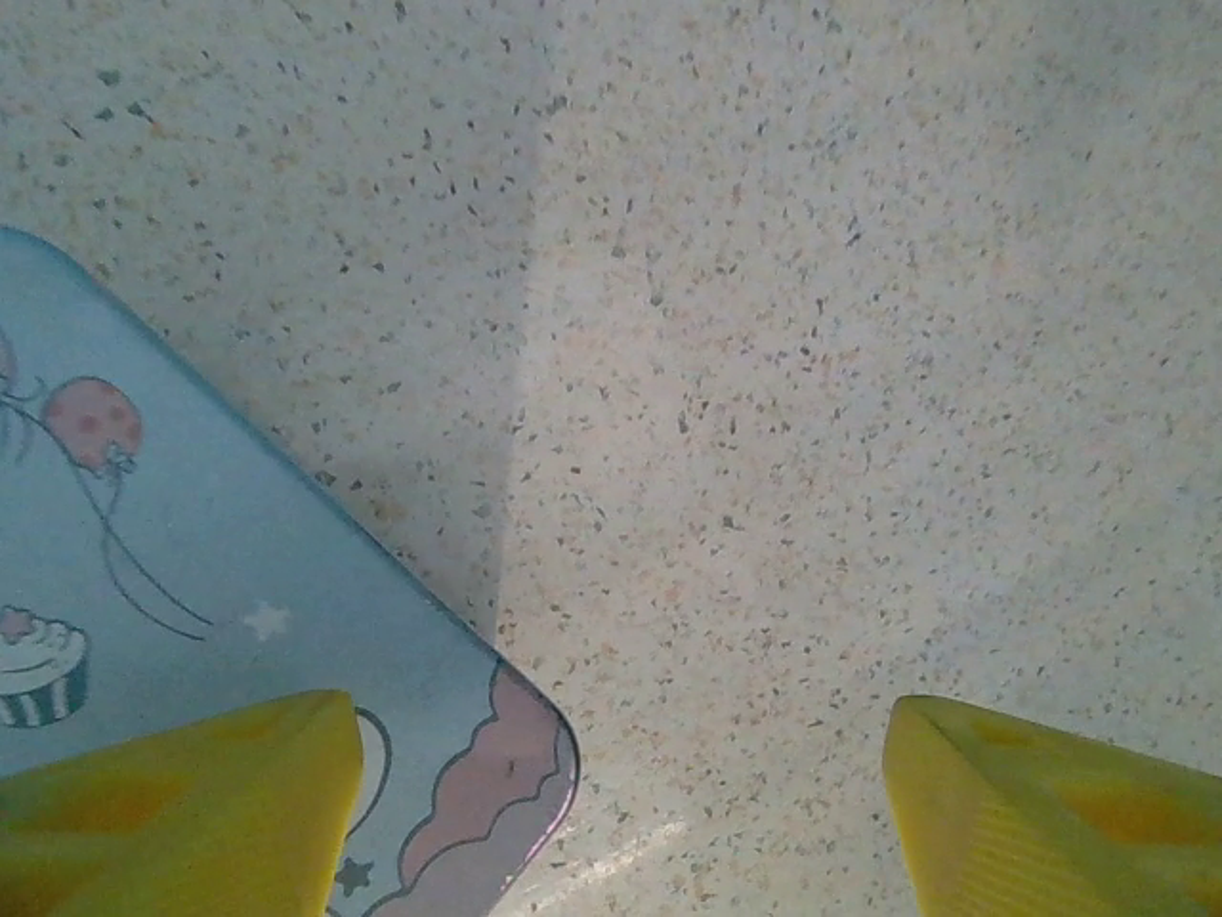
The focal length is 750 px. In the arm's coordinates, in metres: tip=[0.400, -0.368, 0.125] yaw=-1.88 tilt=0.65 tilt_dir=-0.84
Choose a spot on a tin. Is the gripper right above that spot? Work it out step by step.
Tin: pixel (191, 574)
Spot straight below the gripper: (548, 675)
Gap right in the image ≈ -0.054 m
Gap up in the image ≈ 0.018 m
Image right, in the arm's axes = (cos(yaw), sin(yaw)) = (cos(-1.88), sin(-1.88)) = (-0.304, -0.953)
Image up, in the arm's axes = (-sin(yaw), cos(yaw)) = (0.953, -0.304)
Move = gap right * image right + gap up * image up = -0.054 * (-0.304, -0.953) + 0.018 * (0.953, -0.304) = (0.034, 0.046) m
Target = tip + move = (0.400, -0.368) + (0.034, 0.046) = (0.434, -0.322) m
Distance to move = sqrt(0.034^2 + 0.046^2) = 0.057 m
Lined up (within 0.02 m)? 0.057 >= 0.02, so no
